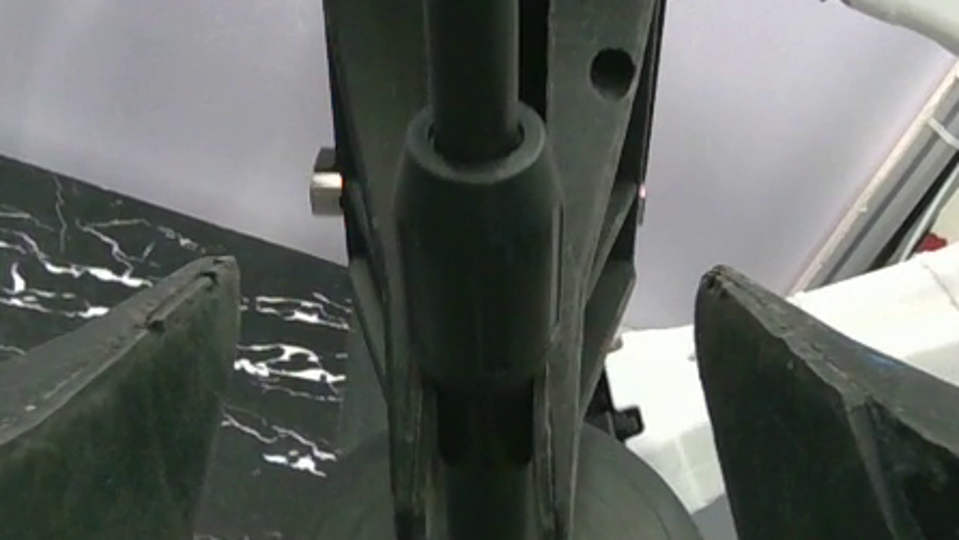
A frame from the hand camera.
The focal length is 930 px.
- What is the depth value of the black pole seen at (x=478, y=117) (inches)? Answer in JSON.
- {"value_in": 4.4}
- The black pole seen at (x=478, y=117) sideways from the fingers: how far (inches)? Answer in JSON. Use signs: + is right.
- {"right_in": 0.1}
